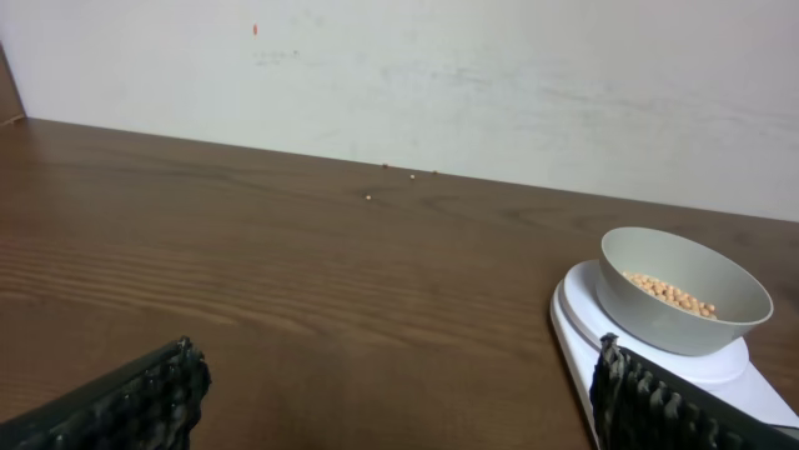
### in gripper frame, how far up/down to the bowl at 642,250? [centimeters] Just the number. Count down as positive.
+10.8

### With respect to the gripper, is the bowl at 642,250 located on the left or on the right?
right

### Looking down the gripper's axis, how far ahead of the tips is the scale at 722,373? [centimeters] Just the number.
14.9

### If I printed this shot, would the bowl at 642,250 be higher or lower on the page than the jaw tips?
higher

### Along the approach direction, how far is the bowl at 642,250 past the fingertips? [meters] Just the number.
0.248

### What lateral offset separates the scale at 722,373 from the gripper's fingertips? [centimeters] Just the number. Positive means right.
+23.7

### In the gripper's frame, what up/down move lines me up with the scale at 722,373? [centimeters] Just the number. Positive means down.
+15.6

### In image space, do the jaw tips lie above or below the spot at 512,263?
below

